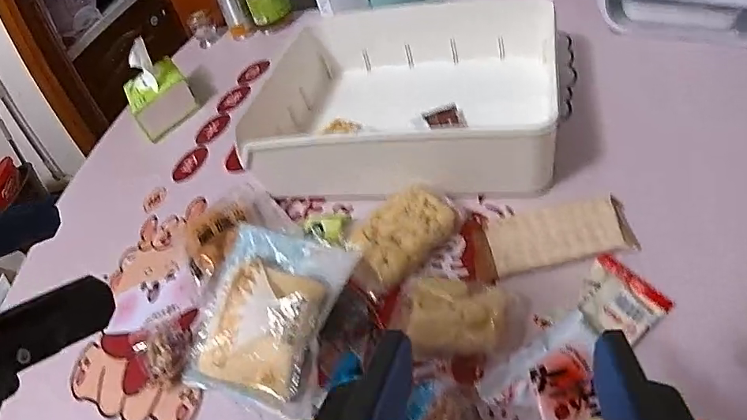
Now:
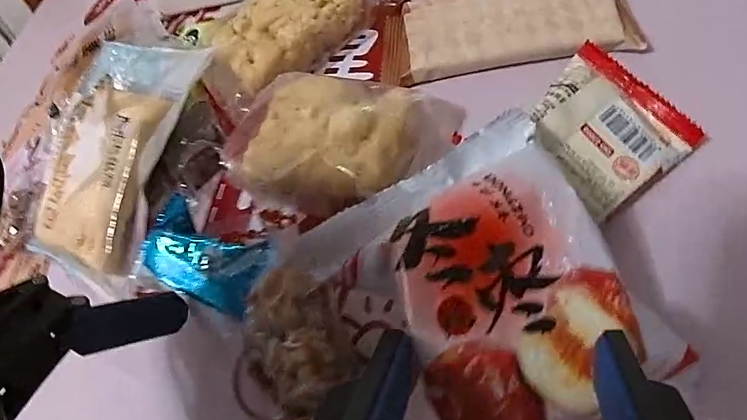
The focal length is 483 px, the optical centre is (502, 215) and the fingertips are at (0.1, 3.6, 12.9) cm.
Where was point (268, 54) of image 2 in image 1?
[398, 257]
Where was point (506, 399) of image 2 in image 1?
out of view
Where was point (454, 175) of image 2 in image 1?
[546, 346]
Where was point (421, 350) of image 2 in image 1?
out of view
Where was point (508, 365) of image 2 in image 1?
out of view
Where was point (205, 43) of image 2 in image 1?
[335, 238]
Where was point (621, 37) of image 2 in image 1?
[622, 244]
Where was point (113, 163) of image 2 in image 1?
[293, 328]
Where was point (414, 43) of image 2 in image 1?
[495, 253]
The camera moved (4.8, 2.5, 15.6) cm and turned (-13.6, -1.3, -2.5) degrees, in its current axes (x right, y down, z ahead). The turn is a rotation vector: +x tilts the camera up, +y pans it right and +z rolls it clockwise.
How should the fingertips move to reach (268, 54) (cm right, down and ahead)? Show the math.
In image 1: (398, 257)
Lens distortion: too large to triangulate
Estimated depth ≈ 22.2 cm
Right of the camera ≈ -12.3 cm
Down from the camera ≈ -8.4 cm
Offset = (right, down, depth) − fingertips = (-12.3, -8.4, 22.2) − (0.1, 3.6, 12.9) = (-12.4, -12.0, 9.3) cm
Is that point where the fingertips would close? no
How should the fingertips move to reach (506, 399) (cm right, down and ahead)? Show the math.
In image 1: out of view, so can't triangulate
Estimated depth ≈ 12.2 cm
Right of the camera ≈ 0.1 cm
Down from the camera ≈ 4.9 cm
Offset = (right, down, depth) − fingertips = (0.1, 4.9, 12.2) − (0.1, 3.6, 12.9) = (0.0, 1.3, -0.7) cm
Is that point where the fingertips would close? maybe
